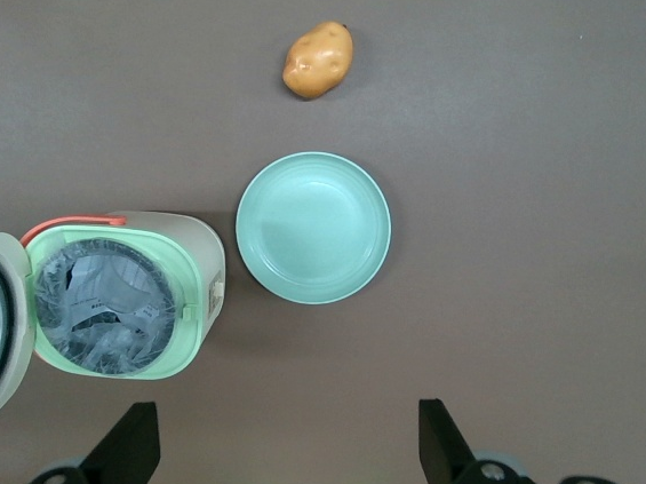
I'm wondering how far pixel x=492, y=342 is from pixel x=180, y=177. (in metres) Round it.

Approximately 0.49 m.

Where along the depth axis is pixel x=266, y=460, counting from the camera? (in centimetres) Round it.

The camera is 67 cm from pixel x=266, y=460.

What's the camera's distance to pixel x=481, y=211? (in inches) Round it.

Pixel x=481, y=211 sits about 23 in away.

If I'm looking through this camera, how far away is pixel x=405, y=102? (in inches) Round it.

Roughly 22 in from the viewpoint.

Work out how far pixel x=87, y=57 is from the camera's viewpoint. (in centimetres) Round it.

The depth is 55 cm.

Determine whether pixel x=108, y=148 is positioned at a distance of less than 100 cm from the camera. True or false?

True.

